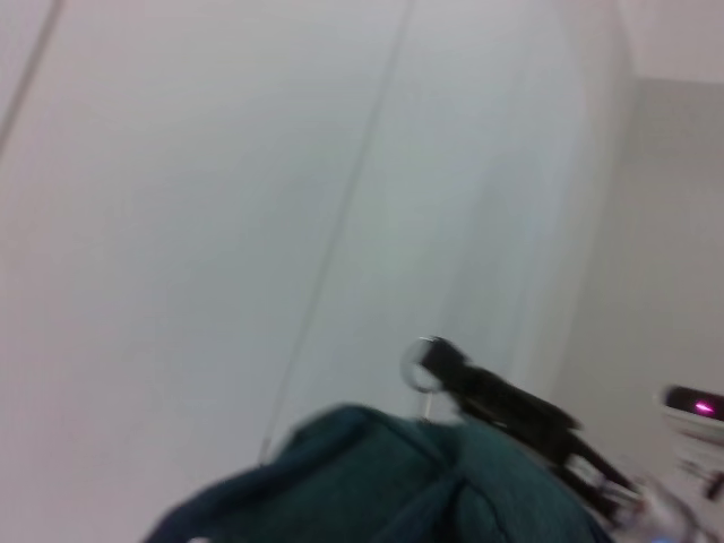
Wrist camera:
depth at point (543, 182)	1201 millimetres
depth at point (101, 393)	518 millimetres
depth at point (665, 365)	1489 millimetres
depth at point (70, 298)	480 millimetres
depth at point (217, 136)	562 millimetres
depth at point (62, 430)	498 millimetres
